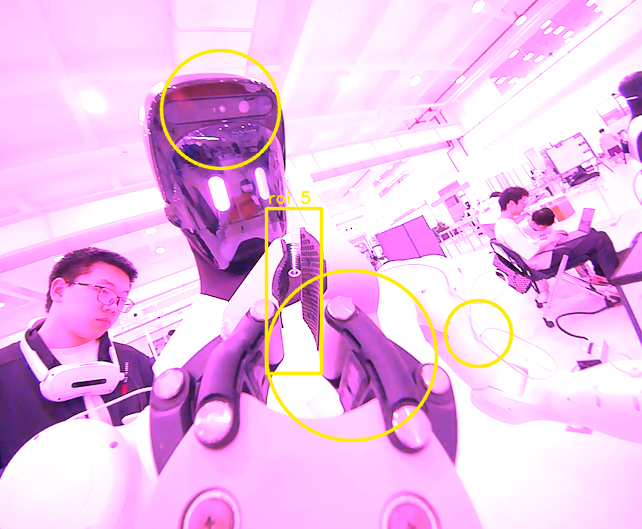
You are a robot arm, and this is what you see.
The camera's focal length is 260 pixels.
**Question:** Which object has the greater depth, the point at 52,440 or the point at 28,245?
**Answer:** The point at 28,245

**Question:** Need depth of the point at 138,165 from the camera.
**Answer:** Approximately 350.5cm

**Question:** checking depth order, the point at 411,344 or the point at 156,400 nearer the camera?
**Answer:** The point at 156,400

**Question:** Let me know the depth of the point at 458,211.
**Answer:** Approximately 556.0cm

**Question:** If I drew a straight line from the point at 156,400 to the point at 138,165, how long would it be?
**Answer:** Approximately 452.0cm

